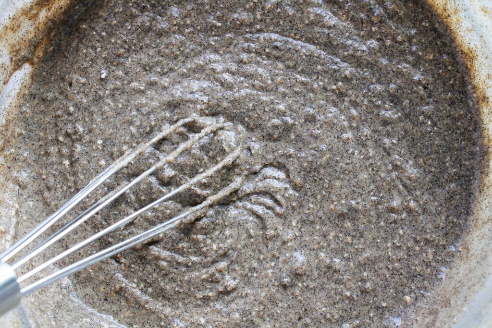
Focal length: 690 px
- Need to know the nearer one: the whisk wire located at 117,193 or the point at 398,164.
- The whisk wire located at 117,193
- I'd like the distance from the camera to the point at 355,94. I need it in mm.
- Approximately 417 mm
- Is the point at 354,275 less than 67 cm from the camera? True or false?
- True
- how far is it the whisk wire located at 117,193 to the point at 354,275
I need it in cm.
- Approximately 15.1 cm
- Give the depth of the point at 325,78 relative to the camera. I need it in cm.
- Approximately 41.8 cm
